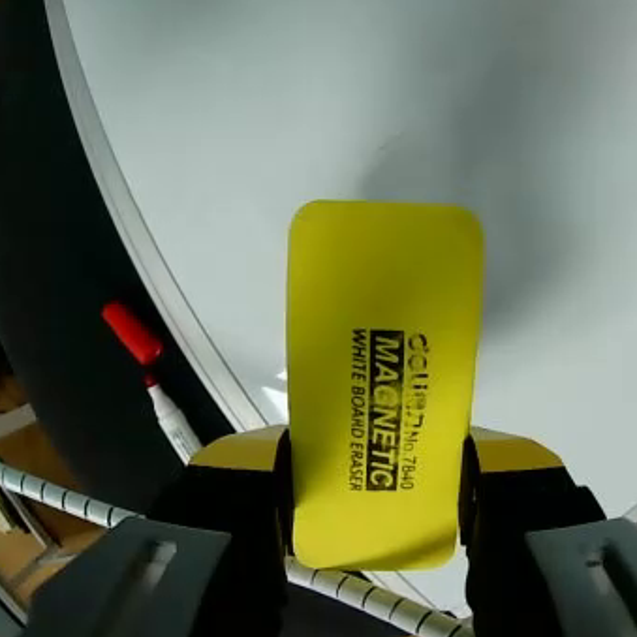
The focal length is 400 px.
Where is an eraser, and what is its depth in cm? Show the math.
Position in the image: (386, 367)
Endpoints: (286, 383), (474, 389)
Size in the image = sqrt((474 - 286)^2 + (389 - 383)^2) = 188 px
Actual size: about 4.5 cm
Distance from the camera = focal length * actual size / size in the image = 400 * 4.5 / 188 = 9.6 cm
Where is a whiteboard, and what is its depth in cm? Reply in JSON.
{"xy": [517, 83], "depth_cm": 16.9}
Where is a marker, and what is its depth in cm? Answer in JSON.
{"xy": [173, 423], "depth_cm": 17.9}
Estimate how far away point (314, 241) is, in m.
0.091
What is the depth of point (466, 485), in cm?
8.2
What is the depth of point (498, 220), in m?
0.171
